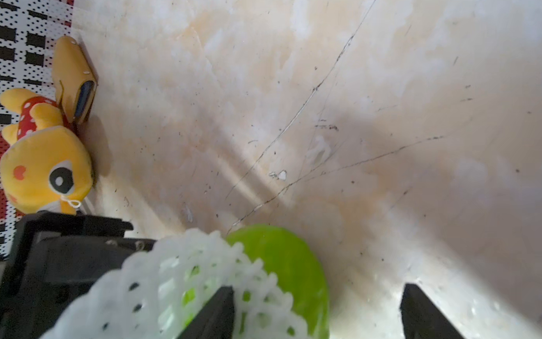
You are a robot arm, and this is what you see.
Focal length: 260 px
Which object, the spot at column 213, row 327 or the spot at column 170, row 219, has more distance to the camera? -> The spot at column 170, row 219.
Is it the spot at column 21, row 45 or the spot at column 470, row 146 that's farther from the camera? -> The spot at column 21, row 45.
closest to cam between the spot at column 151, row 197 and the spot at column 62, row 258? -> The spot at column 62, row 258.
